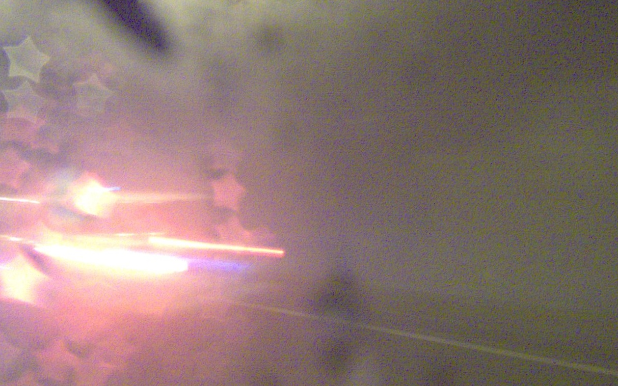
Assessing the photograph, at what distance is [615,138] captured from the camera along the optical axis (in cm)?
582

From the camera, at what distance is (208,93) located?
30.3ft

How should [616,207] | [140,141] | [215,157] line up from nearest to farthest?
1. [616,207]
2. [215,157]
3. [140,141]

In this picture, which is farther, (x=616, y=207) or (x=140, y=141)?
(x=140, y=141)

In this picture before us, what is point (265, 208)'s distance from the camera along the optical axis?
859 centimetres

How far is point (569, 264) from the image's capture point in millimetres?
6015

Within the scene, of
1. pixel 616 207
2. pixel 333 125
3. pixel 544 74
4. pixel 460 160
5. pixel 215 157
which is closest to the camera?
pixel 616 207

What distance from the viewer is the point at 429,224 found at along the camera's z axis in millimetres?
6987

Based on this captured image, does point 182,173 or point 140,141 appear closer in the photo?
point 182,173

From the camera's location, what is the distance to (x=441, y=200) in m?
6.90

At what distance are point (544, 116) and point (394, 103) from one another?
189cm

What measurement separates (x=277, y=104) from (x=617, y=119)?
4.65 m

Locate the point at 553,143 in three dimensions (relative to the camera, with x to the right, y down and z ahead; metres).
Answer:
(2.78, -0.55, 6.16)

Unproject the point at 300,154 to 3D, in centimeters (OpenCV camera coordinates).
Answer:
(-14, -61, 827)

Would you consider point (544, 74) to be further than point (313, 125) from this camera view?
No

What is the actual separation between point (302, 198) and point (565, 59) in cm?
399

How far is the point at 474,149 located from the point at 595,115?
1.32m

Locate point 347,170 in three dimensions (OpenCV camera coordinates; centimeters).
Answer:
(56, -33, 777)

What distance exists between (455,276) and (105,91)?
8.30 meters

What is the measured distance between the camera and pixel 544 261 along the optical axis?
611cm

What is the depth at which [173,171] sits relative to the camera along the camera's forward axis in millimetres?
10017

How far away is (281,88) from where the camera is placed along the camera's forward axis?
8.37 meters

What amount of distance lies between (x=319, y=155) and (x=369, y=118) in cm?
103
